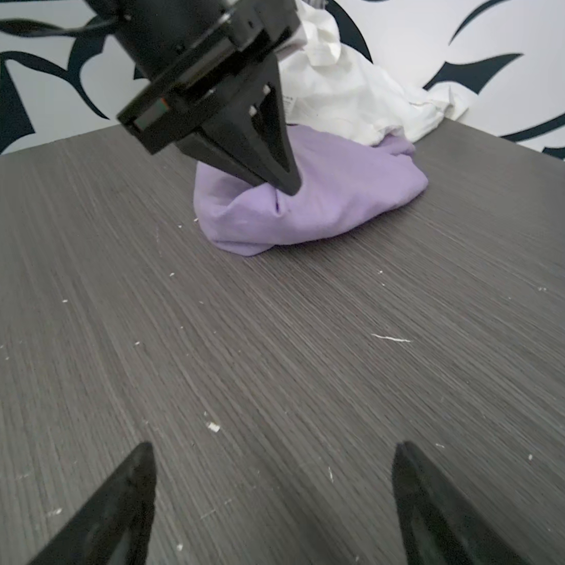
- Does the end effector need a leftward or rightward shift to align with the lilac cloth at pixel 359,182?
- Right
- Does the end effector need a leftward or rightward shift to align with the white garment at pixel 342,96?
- Right
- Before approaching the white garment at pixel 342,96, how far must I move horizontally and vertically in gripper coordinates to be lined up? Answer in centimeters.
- Right: 9cm / up: 7cm
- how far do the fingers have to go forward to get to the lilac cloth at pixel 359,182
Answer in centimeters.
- 22cm
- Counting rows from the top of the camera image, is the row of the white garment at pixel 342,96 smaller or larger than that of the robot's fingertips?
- Smaller
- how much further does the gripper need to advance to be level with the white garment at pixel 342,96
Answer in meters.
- 0.41m
